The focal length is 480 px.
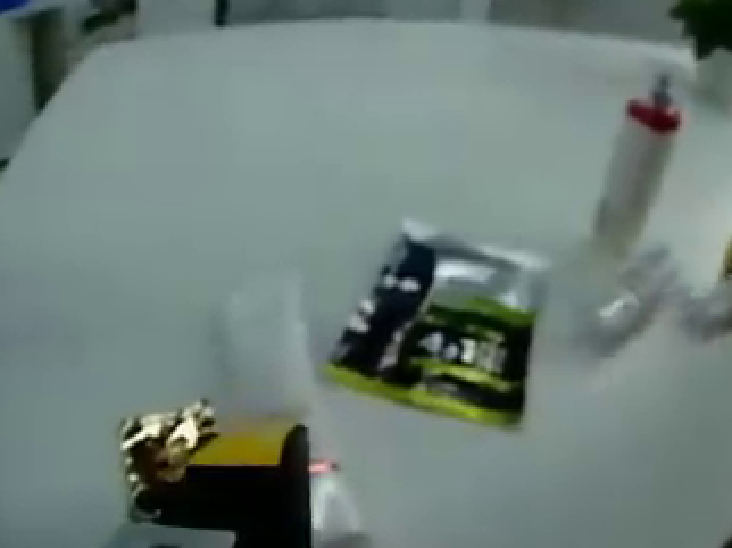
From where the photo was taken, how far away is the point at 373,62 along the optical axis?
76.1cm

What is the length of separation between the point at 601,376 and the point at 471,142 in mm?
338

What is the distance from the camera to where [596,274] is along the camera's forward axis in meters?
0.346

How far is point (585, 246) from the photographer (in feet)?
1.233

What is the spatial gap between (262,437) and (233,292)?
0.775 ft

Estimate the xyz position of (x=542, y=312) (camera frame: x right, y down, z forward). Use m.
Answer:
(0.120, 0.028, 0.315)

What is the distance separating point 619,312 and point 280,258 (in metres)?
0.249

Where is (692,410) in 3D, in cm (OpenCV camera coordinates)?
(19.1, 9.1, 23.9)

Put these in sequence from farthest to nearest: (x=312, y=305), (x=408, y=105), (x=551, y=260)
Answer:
(x=408, y=105) > (x=551, y=260) > (x=312, y=305)

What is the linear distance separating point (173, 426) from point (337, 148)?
340mm

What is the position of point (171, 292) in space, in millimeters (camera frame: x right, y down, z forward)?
(-144, 16, 331)

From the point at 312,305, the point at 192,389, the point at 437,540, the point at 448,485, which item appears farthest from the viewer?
the point at 312,305

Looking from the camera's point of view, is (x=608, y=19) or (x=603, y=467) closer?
(x=603, y=467)

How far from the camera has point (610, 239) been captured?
0.359 m

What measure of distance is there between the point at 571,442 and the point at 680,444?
0.067 m

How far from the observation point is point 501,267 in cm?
35.1

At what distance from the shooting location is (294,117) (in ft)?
1.852

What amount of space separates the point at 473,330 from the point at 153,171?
361 millimetres

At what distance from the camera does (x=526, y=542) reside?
195mm

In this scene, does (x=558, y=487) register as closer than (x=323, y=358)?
Yes

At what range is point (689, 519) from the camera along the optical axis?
186mm

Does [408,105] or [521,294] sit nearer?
[521,294]

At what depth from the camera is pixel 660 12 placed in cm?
205.2
